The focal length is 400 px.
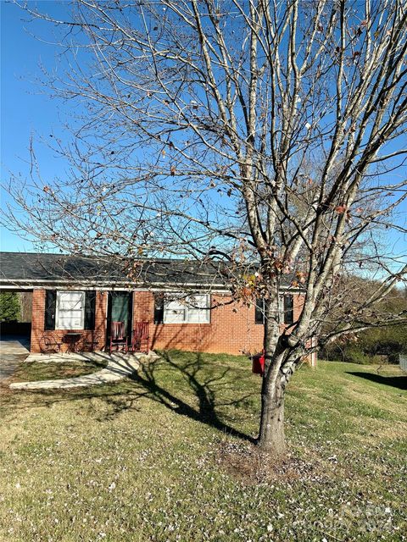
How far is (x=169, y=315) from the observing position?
15695mm

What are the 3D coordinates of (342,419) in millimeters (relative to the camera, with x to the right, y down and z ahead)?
(3016, 3237, 8758)

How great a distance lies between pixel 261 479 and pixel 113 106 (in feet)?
16.5

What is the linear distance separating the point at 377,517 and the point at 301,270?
3.35 m

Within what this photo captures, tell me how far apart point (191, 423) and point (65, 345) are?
333 inches

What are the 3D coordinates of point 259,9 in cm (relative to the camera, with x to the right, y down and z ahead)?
(73, -343, 528)

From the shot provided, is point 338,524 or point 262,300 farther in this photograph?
point 262,300

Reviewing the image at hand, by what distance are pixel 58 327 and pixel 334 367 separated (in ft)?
44.1

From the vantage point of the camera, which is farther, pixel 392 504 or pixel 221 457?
pixel 221 457

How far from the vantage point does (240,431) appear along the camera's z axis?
713 cm

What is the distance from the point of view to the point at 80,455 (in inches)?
225

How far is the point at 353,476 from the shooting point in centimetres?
546

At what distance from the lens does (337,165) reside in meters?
5.88

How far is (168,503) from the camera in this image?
437 centimetres

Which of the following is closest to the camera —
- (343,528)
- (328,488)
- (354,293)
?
(343,528)

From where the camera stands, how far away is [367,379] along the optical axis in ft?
57.6

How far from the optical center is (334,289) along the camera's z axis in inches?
228

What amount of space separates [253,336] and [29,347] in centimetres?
896

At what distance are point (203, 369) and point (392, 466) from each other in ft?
23.3

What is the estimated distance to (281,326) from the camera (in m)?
5.77

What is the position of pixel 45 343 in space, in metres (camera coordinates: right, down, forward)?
(-5.63, 2.58, 14.34)

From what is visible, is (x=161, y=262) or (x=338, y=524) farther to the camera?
(x=161, y=262)

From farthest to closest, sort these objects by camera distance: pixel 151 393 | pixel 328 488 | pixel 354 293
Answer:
pixel 151 393, pixel 354 293, pixel 328 488
